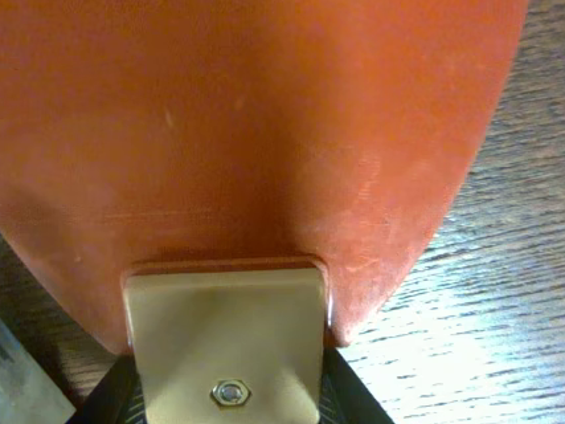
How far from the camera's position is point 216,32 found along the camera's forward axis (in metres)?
0.068

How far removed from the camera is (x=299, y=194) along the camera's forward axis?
0.078 metres

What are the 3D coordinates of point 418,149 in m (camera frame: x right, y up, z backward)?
(0.025, 0.012, -0.082)

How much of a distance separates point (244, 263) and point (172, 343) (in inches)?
0.76

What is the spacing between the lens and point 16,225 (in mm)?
78

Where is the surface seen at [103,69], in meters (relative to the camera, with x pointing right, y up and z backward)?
(-0.030, 0.024, -0.068)

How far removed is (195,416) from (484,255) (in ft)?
0.219

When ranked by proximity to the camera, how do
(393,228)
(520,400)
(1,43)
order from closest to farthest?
(1,43) → (393,228) → (520,400)

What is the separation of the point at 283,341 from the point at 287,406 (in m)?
0.014

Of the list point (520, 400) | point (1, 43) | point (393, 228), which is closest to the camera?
point (1, 43)

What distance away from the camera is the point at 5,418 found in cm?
9.2

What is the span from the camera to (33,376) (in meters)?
0.092

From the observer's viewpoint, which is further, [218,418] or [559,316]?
[559,316]

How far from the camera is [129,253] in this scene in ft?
0.257

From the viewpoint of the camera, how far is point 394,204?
0.085 metres

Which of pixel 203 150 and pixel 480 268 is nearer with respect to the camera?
pixel 203 150

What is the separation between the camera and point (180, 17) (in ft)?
0.217

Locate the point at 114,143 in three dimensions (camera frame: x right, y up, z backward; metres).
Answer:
(-0.030, 0.012, -0.072)

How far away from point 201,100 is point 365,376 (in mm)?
73

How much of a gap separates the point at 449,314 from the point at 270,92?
0.063m

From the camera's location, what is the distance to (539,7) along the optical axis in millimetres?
77

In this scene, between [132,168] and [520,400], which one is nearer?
[132,168]

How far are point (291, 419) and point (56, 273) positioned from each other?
0.054 m
